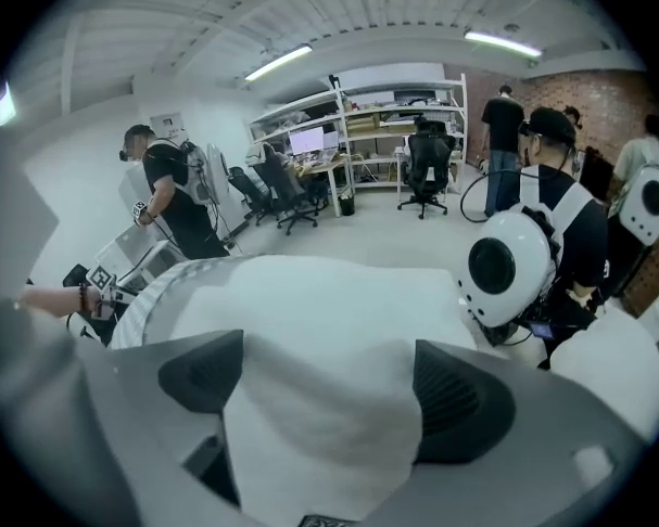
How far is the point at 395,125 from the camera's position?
1717 mm

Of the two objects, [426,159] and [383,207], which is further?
[383,207]

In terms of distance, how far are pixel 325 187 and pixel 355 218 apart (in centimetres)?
59.4

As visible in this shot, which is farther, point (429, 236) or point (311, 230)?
point (311, 230)

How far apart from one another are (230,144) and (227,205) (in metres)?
1.082

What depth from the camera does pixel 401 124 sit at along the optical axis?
5.435ft

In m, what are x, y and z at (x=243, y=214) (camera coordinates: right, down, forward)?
(-1.388, -0.790, 2.390)

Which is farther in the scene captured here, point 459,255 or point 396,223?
point 396,223

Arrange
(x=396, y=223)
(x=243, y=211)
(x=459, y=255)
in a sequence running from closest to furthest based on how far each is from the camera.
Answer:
(x=459, y=255), (x=396, y=223), (x=243, y=211)

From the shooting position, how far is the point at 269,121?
7.690 ft

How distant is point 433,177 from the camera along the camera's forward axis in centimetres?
139.1

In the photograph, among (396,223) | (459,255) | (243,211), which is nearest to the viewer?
(459,255)

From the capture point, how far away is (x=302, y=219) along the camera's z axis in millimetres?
2132

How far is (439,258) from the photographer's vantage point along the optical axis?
1.172 m

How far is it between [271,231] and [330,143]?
1.397 meters

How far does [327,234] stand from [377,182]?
4.347ft

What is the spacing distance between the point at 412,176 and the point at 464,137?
1.216 meters

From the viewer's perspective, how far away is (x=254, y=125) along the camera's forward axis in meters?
2.280

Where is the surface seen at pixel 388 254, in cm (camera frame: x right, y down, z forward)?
(49.9, -7.7, 133.7)

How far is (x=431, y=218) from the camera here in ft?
5.132

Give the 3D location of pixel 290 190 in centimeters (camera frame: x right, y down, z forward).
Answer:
(-42.1, -78.3, 162.4)

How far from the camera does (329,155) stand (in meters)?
1.726

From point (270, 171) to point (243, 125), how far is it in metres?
1.947
